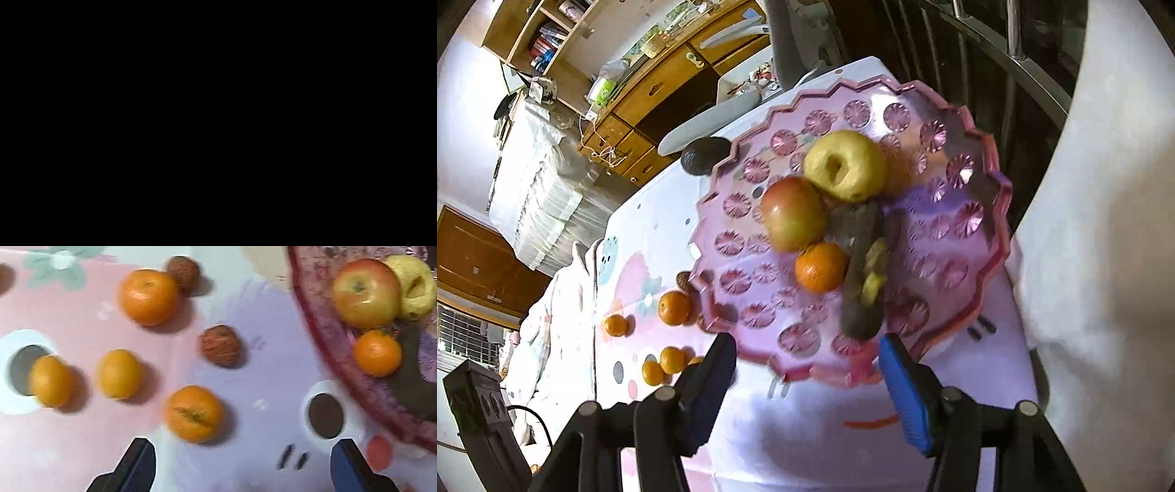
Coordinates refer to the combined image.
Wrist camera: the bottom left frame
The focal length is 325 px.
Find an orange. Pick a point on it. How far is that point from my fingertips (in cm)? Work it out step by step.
Where the fingertips would meet: at (238, 447), depth ≈ 13.1 cm
Orange: at (195, 413), depth ≈ 20.8 cm
Forward = object depth - fingertip depth = 20.8 - 13.1 = 7.7 cm
Right of the fingertips ≈ -2.8 cm
Down from the fingertips ≈ -0.2 cm
Total distance = √(forward² + right² + down²) = √(7.7² + (-2.8)² + (-0.2)²) = 8.2 cm
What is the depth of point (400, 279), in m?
0.28
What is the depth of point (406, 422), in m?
0.23
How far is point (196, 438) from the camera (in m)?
0.21
